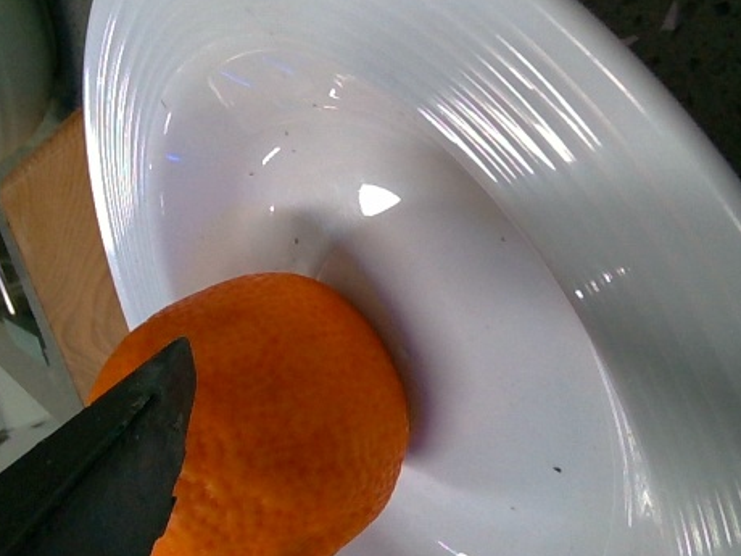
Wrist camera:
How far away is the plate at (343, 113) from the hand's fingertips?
About 0.057 m.
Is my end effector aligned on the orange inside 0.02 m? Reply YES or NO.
NO.
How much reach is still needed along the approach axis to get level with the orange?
About 0.015 m.
